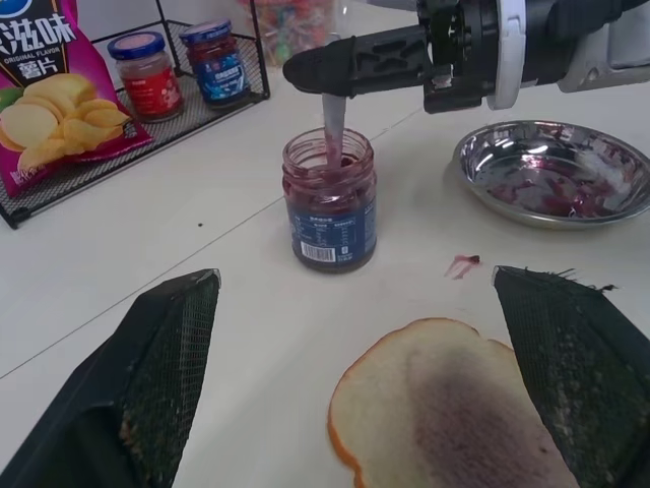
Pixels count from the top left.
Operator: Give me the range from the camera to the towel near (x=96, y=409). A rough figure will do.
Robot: I can't spot any towel.
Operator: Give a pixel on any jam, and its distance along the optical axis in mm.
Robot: (x=331, y=177), 231 millimeters
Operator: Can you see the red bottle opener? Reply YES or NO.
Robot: NO.
